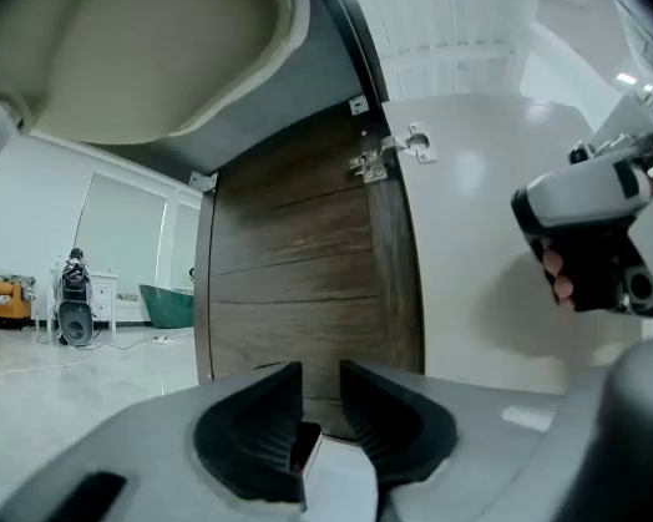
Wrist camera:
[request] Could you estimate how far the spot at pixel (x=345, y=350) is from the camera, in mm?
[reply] It's about 222 millimeters away.
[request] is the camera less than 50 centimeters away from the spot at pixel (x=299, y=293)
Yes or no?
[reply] Yes
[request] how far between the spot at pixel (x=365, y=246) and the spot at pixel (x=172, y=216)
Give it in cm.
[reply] Just about 447.6 centimeters.
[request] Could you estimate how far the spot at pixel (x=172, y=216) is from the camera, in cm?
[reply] 317.9 centimeters or so.
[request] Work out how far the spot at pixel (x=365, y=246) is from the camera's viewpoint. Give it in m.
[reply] Somewhere near 0.230 meters.
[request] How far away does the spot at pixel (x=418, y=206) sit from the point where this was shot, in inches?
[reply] Around 7.3 inches.
